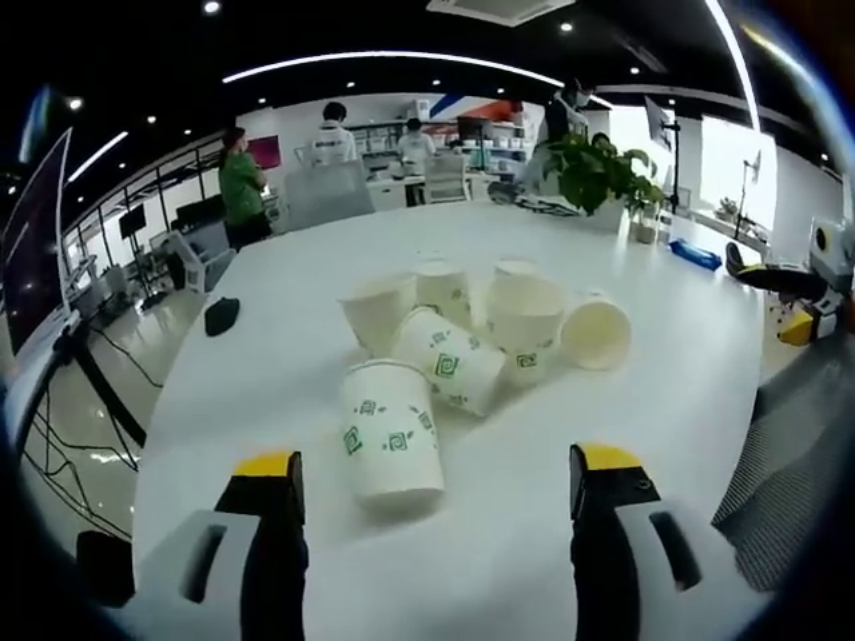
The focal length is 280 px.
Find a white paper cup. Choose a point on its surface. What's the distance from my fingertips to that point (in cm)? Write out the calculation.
Where the fingertips would meet: at (429, 431), depth ≈ 12.4 cm
White paper cup: at (378, 303), depth ≈ 21.1 cm
Ahead = object depth - fingertip depth = 21.1 - 12.4 = 8.7 cm
Right of the fingertips ≈ -4.0 cm
Down from the fingertips ≈ -6.4 cm
Distance = √(ahead² + right² + down²) = √(8.7² + (-4.0)² + (-6.4)²) = 11.5 cm
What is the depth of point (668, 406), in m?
0.200
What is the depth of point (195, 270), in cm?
151.9
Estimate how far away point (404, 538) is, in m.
0.147
